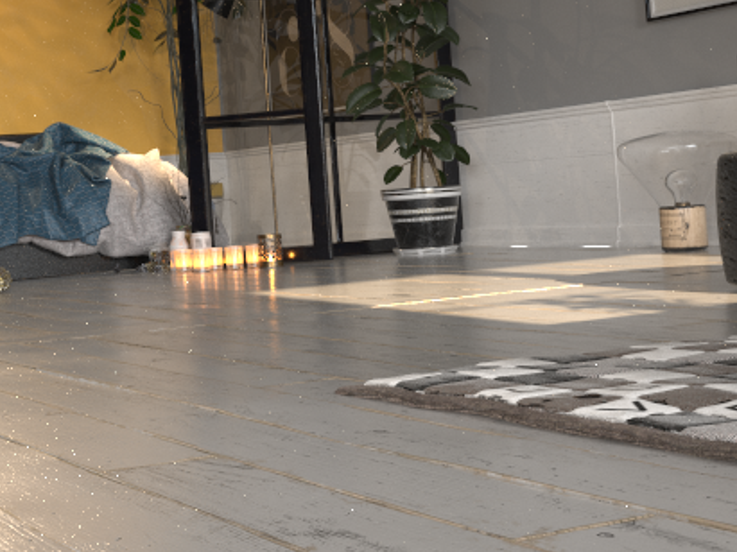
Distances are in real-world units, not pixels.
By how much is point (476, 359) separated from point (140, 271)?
14.5 ft

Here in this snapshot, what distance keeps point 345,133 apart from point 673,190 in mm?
1978

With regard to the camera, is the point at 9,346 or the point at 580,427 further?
the point at 9,346

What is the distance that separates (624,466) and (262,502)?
0.39 meters

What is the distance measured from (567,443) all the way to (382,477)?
0.26 meters

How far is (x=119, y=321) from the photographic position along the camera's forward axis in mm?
4273

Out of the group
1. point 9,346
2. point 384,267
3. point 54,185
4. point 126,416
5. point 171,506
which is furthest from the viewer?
point 54,185

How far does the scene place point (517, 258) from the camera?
6.12 metres

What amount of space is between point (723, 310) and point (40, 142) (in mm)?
4850

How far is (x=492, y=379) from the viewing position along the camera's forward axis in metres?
2.33

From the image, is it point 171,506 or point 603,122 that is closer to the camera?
point 171,506

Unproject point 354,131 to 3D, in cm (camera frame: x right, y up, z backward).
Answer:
(-7, 67, -739)

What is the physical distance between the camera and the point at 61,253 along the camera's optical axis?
23.4 feet

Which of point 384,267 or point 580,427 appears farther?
point 384,267

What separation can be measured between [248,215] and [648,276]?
2.66 m

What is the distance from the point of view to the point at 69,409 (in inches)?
97.0

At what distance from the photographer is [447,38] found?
6945 millimetres

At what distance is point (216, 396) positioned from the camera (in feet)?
8.17

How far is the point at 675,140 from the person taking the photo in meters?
5.73

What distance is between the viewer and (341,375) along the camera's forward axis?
270 centimetres

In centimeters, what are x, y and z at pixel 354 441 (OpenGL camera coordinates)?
(-2, -21, -201)

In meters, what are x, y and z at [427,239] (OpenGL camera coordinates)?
(0.25, 0.16, -7.00)

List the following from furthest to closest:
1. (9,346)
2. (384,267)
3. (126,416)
(384,267) → (9,346) → (126,416)
